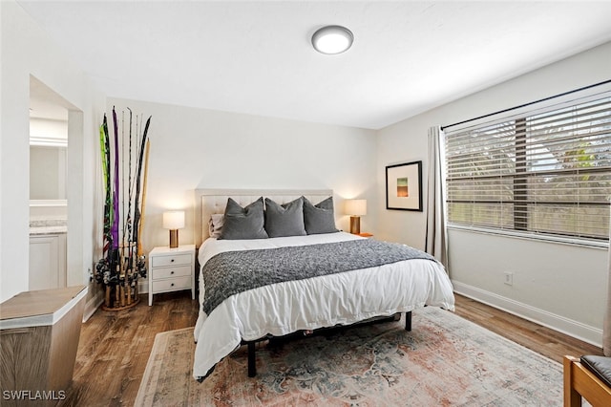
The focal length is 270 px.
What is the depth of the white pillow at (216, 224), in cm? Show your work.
Edge pixels: (216, 213), (214, 238)
Real size ~ 31.1 cm
Size in pixels = sqrt((216 - 214)**2 + (238 - 213)**2) = 25 px
Depth = focal length * real size / size in pixels = 270 * 31.1 / 25 = 335.9 cm
